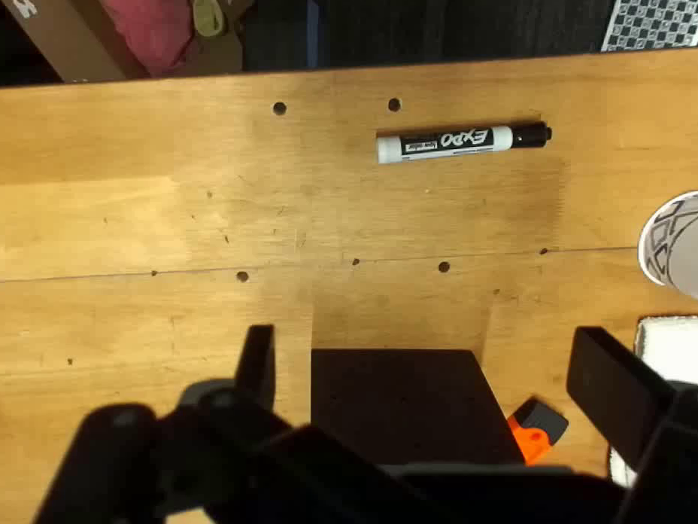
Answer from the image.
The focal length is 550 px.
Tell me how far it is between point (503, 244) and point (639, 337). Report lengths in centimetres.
about 15.0 cm
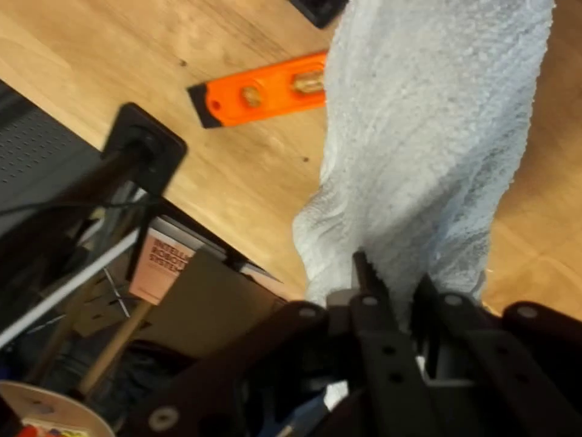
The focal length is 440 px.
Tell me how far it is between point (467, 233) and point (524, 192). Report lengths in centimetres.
about 26.2 cm
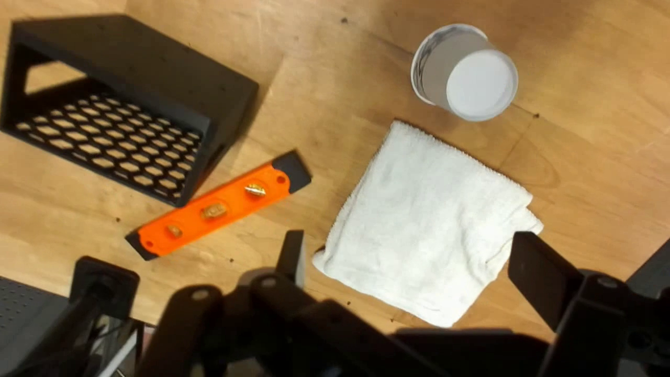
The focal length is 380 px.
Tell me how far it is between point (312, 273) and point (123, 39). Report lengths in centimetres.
about 31.7 cm
